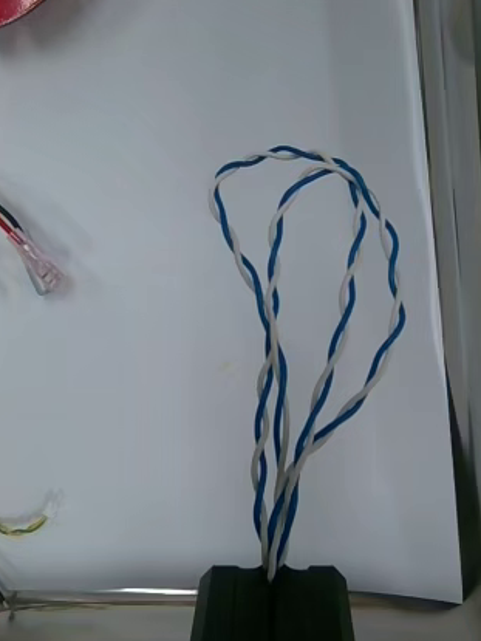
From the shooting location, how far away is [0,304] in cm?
21.6

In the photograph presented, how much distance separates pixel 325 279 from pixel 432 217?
37mm

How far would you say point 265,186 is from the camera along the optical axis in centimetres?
18.6

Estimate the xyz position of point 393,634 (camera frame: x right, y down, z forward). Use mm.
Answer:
(51, 104, 205)

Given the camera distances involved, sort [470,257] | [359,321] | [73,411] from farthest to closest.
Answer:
[73,411]
[359,321]
[470,257]

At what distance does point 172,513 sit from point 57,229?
0.108m

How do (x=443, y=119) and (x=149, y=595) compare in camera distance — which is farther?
(x=149, y=595)

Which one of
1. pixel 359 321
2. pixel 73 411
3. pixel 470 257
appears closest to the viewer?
pixel 470 257

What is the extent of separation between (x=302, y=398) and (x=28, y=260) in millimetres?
103

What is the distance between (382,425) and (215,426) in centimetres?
5.6

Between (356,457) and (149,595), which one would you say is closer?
(356,457)

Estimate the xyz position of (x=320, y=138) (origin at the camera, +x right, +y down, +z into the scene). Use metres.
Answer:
(0.024, -0.054, 0.178)

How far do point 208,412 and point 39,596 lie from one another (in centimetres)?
10.6

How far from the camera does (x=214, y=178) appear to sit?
18.8cm

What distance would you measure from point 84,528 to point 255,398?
0.285 feet

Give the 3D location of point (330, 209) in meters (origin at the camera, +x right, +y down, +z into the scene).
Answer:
(0.027, -0.034, 0.184)

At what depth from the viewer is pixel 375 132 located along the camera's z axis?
0.573 ft

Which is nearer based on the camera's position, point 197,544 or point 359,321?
point 359,321

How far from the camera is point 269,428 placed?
0.681 ft

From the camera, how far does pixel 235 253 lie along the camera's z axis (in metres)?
0.193

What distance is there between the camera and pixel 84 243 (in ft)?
0.667

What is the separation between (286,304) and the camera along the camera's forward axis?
19.5 centimetres

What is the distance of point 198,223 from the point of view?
19.4cm
